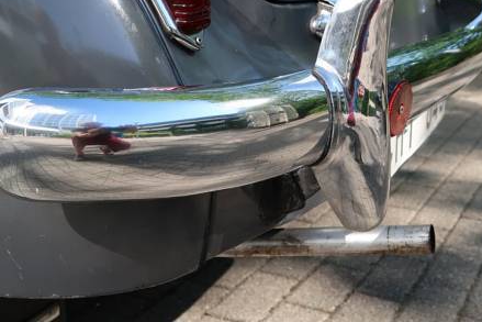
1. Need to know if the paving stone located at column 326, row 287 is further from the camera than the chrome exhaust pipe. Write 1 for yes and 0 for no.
1
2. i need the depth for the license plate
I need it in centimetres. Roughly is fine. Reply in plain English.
From the viewpoint of this photo, the license plate is 172 centimetres away.
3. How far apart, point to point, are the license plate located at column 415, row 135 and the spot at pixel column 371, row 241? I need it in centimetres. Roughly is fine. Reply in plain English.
In the real scene, the license plate located at column 415, row 135 and the spot at pixel column 371, row 241 are separated by 33 centimetres, point to point.
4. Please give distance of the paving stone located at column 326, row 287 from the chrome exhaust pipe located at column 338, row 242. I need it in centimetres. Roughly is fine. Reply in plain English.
Measured in 3D, the distance from the paving stone located at column 326, row 287 to the chrome exhaust pipe located at column 338, row 242 is 34 centimetres.
